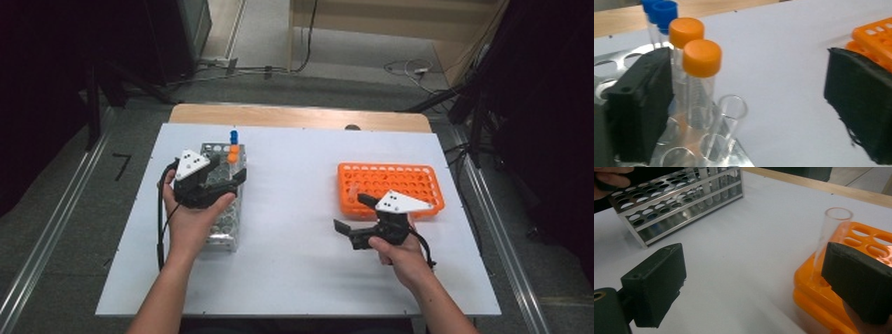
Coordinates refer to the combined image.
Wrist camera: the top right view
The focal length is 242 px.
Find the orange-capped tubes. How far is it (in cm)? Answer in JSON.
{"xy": [697, 71], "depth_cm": 12.3}
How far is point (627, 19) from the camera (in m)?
0.40
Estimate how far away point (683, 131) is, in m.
0.15
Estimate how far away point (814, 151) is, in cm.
23.2
